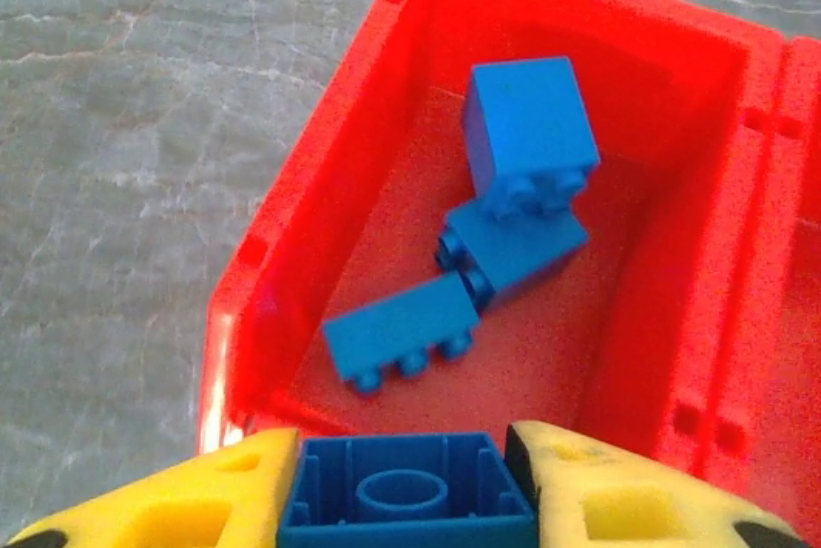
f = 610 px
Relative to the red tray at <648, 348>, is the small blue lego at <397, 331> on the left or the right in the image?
left
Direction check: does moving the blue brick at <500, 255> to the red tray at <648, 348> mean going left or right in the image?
right
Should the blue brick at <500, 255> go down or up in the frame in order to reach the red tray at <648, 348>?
down
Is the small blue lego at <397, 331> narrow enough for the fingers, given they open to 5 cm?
Yes.
